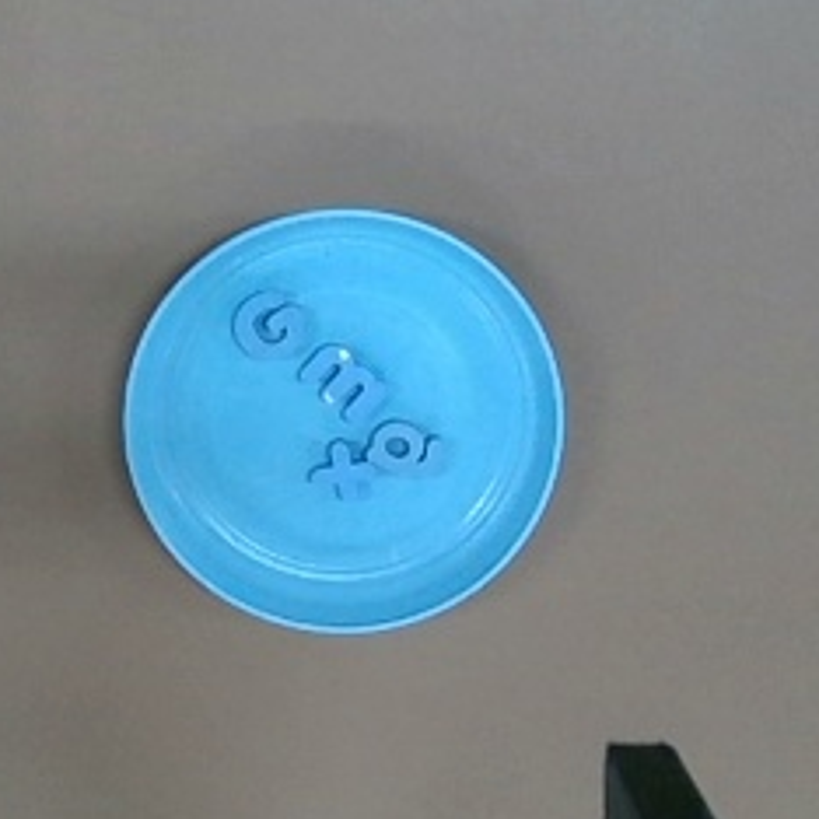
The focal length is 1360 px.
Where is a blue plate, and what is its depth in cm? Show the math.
Position in the image: (344, 411)
Opposite edges: (127, 421), (561, 421)
Span in pixels = 561 - 127 = 434 px
Real span: about 19.6 cm
Distance = focal length * real span / span in pixels = 1360 * 19.6 / 434 = 61.4 cm
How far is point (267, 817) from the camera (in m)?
0.671
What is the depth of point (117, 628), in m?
0.655
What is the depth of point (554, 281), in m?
0.621
